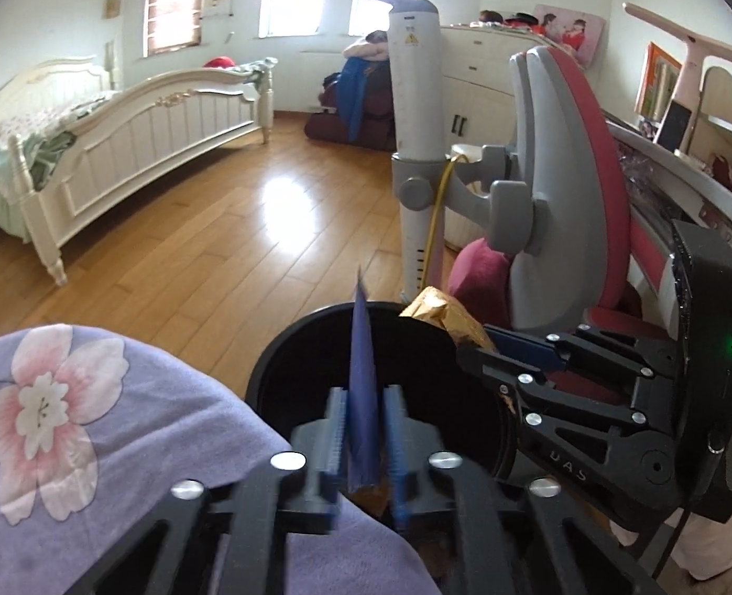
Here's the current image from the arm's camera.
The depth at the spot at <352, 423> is 0.11 meters.
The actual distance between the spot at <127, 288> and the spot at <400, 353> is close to 1.08 meters.
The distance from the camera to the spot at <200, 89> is 1.40 meters.
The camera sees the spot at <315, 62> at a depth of 2.52 meters.
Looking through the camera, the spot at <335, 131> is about 2.24 meters away.
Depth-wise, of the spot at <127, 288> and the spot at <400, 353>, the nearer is the spot at <400, 353>.
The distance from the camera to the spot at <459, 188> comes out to 0.42 meters.
